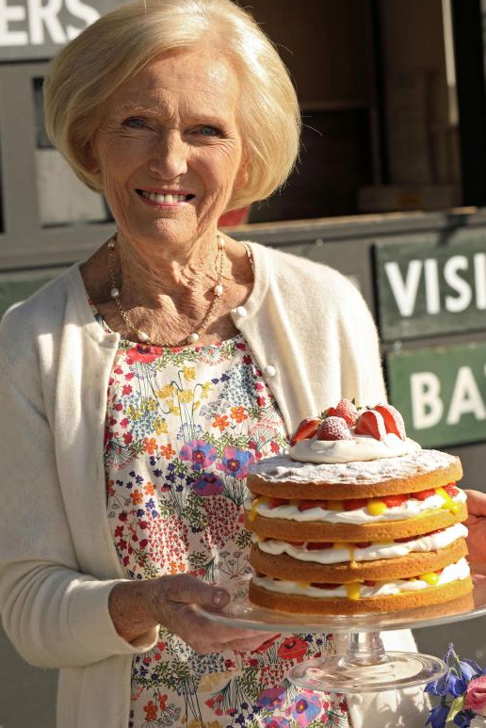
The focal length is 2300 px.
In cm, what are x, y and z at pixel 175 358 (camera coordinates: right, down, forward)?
(-11, -1, 372)

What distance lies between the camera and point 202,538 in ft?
11.8

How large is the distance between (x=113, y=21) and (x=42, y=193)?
12.0 ft

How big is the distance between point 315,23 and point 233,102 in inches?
255

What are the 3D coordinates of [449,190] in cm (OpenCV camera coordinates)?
(81, -68, 899)

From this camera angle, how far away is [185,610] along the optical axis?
126 inches

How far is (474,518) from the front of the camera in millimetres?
3703

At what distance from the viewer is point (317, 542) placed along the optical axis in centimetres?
341

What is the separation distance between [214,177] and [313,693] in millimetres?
831

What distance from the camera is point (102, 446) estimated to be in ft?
11.7

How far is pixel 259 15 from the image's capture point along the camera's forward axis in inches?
392

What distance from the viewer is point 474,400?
8.13m

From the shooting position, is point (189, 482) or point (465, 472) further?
point (465, 472)

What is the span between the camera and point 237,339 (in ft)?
12.5

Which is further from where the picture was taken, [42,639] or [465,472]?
[465,472]

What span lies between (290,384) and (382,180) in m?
6.39

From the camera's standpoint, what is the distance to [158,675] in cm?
358

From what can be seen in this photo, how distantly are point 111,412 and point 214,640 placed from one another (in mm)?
586

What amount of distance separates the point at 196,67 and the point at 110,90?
141 mm

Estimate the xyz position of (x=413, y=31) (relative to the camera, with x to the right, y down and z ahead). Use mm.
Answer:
(715, -1398, 9660)
